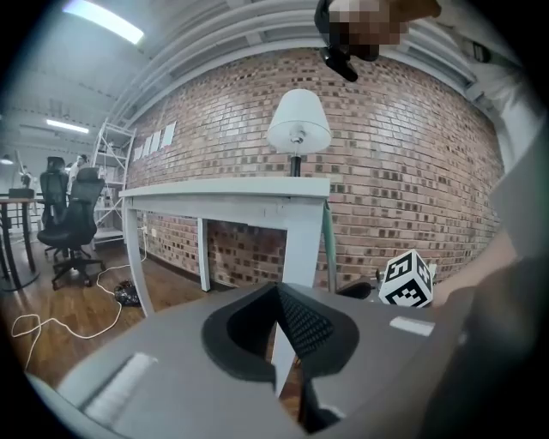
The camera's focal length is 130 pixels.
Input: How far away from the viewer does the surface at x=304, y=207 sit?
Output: 18.8 cm
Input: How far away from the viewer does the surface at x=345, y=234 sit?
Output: 72.4 cm
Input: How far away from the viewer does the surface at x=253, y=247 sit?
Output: 86.9 cm
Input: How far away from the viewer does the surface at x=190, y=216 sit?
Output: 25.9 cm
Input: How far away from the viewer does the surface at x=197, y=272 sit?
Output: 101.7 cm
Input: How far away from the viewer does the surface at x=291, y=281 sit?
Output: 20.0 cm
